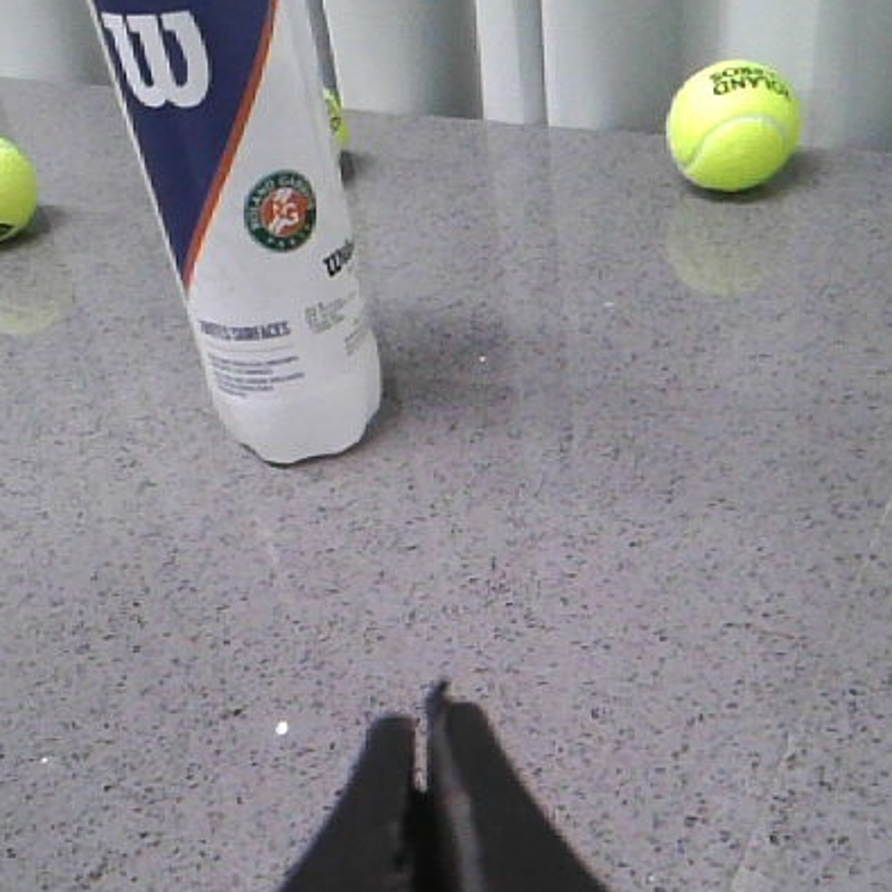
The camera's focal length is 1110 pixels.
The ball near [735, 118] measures 0.068m across.
